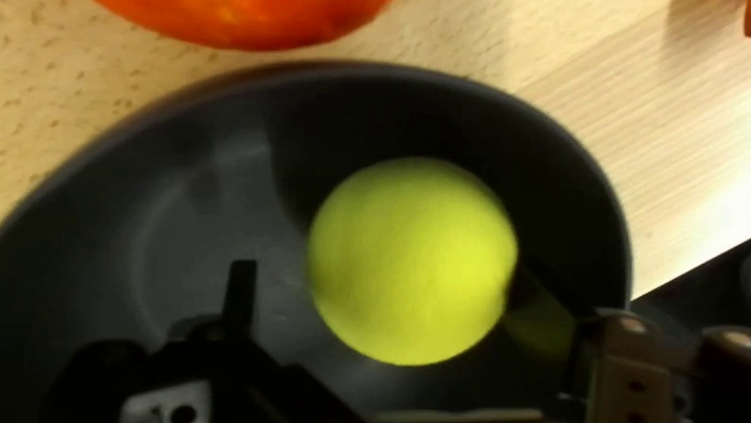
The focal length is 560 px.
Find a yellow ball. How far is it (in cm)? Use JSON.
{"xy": [415, 262], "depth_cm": 14.3}
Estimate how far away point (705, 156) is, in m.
0.21
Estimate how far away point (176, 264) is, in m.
0.19
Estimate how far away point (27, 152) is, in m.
0.16
